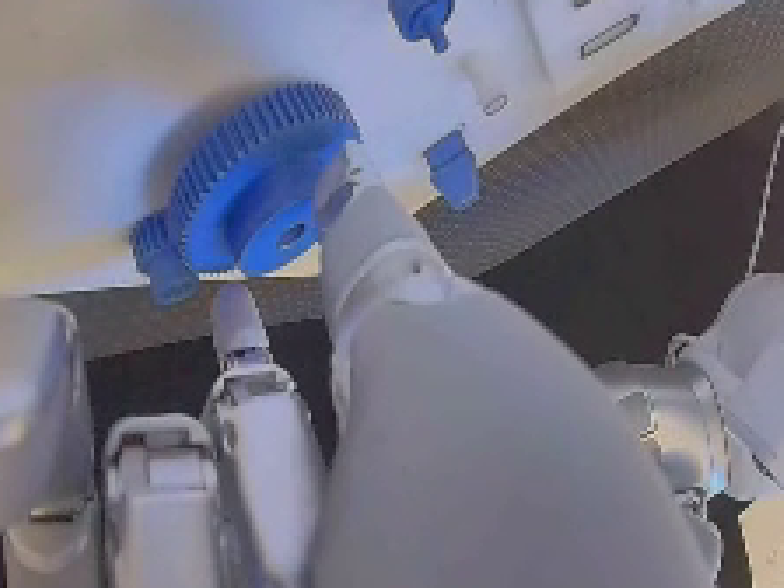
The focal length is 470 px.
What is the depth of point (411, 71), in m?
0.138
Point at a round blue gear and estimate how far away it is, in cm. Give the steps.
Position in the image: (246, 194)
Endpoints: (220, 272), (297, 85)
Span in the image = √((297 - 220)² + (272 - 85)²) = 202 px
Actual span ≈ 5.2 cm
Distance = focal length × actual span / span in the image = 470 × 5.2 / 202 = 12.1 cm
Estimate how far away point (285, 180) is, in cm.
12.2
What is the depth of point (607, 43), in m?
0.151
